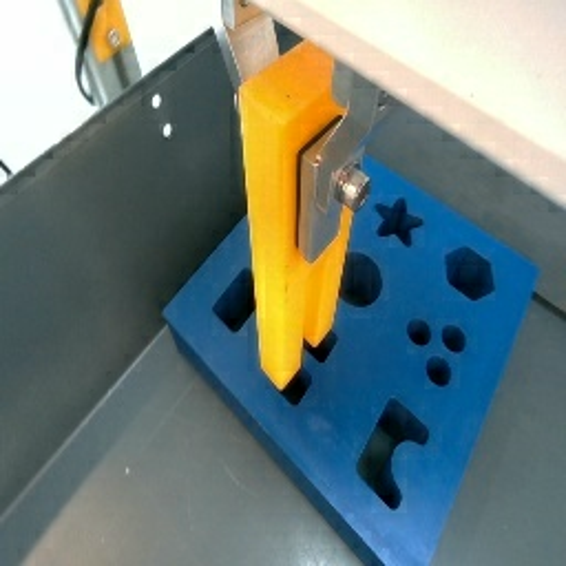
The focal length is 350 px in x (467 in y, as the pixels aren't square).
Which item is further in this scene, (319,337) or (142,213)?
(142,213)

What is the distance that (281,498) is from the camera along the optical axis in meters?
0.27

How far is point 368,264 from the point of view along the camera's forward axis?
307 mm

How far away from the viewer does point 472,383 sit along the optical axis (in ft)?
0.82

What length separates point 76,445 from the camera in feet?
0.94

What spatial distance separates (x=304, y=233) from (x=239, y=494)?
19.5 centimetres

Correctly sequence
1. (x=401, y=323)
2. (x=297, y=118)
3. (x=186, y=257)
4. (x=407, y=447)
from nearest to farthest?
(x=297, y=118) < (x=407, y=447) < (x=401, y=323) < (x=186, y=257)

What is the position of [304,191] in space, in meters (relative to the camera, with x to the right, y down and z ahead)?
(0.010, -0.025, 0.125)

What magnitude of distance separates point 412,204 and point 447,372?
127 mm

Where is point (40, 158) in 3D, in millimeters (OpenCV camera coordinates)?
(-158, -63, 228)

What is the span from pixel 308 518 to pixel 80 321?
21.2 centimetres

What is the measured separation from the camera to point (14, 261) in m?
0.23

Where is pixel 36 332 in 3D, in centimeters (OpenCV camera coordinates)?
(-17.5, 2.7, 24.9)

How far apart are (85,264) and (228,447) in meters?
0.16

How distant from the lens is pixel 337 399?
24.9 cm

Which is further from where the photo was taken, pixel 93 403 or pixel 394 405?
pixel 93 403

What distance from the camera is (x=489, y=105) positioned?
60 millimetres

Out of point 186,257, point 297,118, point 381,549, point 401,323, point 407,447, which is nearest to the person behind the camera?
point 297,118

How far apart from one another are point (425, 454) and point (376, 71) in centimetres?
21.5

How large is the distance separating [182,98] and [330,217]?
0.20 metres

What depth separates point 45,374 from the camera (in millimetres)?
262

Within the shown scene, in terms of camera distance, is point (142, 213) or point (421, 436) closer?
point (421, 436)

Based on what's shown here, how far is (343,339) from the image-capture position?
270 mm
